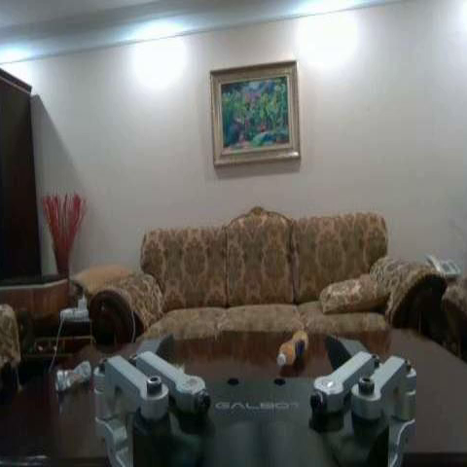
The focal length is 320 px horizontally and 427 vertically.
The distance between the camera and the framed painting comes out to 9 ft.
